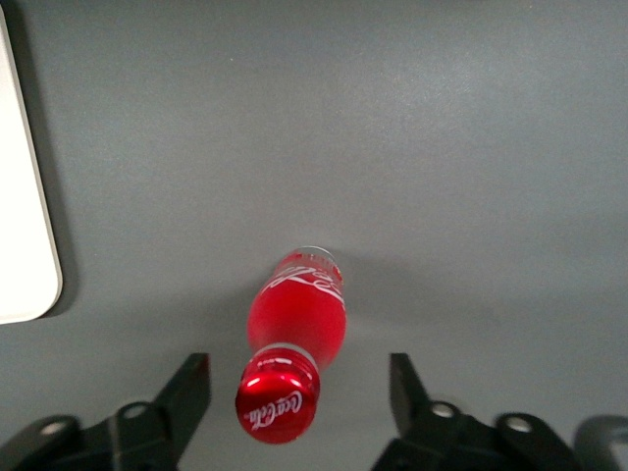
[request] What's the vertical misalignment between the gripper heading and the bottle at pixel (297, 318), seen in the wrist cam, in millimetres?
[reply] 16 up
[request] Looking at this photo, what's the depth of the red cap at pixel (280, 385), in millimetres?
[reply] 121
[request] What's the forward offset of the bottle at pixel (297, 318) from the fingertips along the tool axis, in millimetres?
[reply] 13
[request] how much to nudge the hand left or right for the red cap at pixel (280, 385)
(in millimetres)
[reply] 2 to the left
